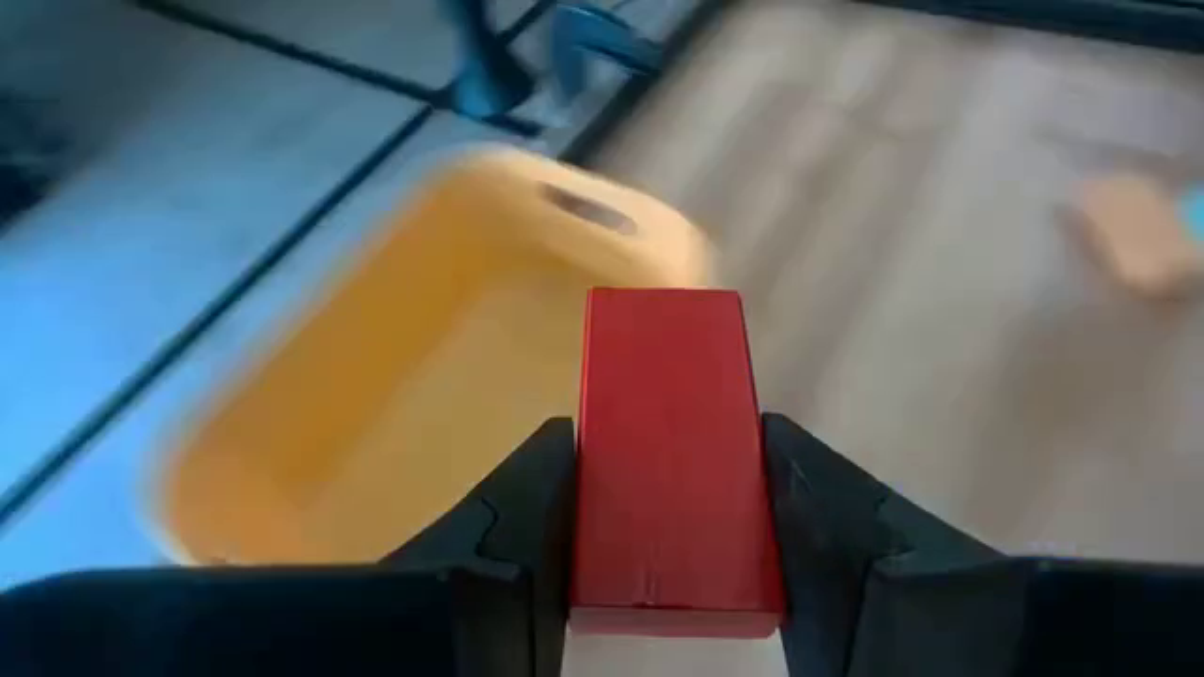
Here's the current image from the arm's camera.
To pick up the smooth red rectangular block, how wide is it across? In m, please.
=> 0.028
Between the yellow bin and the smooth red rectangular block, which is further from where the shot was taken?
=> yellow bin
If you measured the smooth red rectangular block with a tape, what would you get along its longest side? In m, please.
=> 0.058
